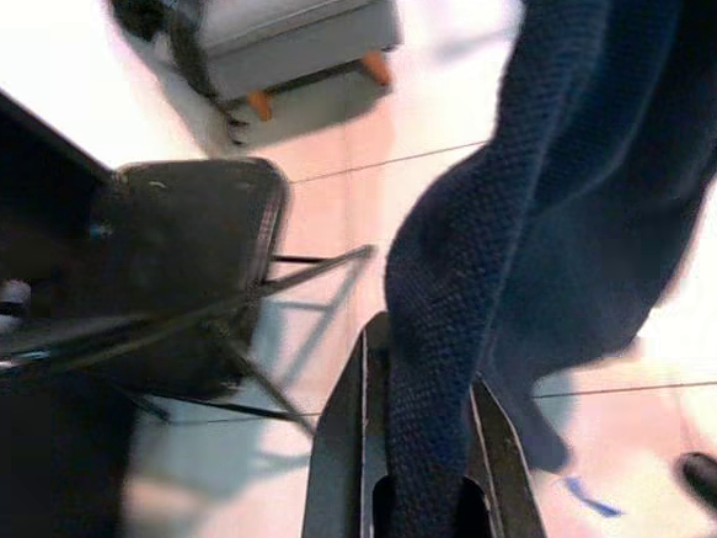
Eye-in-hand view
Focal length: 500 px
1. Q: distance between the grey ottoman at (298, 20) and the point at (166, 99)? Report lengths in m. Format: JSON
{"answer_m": 0.373}
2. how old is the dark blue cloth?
Can't tell from the photo.
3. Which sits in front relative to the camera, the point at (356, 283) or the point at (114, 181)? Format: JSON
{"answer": "point at (114, 181)"}
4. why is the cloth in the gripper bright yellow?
It isn't, it's dark blue.
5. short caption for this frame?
Gripper holding a navy cloth above a tiled floor
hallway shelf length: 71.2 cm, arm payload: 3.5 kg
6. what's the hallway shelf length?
71.2 cm
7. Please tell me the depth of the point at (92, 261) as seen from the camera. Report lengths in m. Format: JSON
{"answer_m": 0.830}
